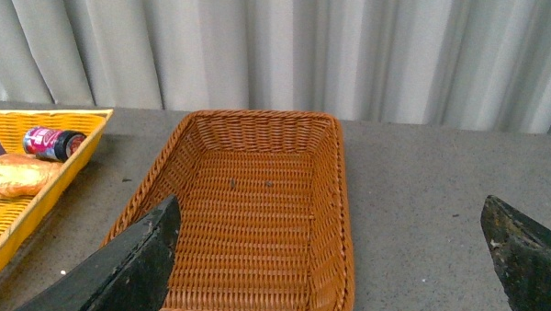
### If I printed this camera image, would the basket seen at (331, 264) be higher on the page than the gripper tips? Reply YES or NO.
NO.

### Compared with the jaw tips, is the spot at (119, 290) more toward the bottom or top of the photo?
Bottom.

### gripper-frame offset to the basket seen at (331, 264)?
Right: 29 mm, down: 234 mm and forward: 168 mm.

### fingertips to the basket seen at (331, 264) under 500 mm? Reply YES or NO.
YES.

